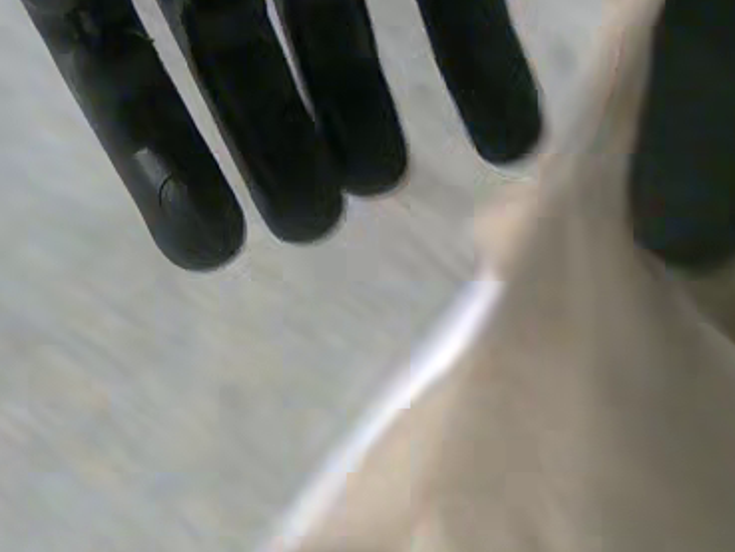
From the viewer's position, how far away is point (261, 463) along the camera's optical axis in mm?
659

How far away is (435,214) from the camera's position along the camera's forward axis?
68.3 cm

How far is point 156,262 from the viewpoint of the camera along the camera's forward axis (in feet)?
2.118

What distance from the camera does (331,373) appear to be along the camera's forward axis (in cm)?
66.8

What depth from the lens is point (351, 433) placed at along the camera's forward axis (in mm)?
670

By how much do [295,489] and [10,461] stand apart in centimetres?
22.4

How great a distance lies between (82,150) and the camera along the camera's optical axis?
63.7cm

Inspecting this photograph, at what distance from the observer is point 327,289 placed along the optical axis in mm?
668

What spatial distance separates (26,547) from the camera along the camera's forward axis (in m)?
0.630

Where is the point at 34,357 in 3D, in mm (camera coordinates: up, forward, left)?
(-64, 631, 261)

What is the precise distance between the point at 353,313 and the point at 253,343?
8.7 cm

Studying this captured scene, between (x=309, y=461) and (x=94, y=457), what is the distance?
0.562 feet

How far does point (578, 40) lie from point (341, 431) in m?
0.411

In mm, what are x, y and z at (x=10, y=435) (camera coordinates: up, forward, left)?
(-124, 628, 278)

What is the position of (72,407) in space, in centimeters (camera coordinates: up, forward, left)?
(-10.4, 63.5, 23.3)

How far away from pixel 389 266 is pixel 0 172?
319 mm

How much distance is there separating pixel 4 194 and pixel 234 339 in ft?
0.696

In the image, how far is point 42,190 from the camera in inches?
24.88
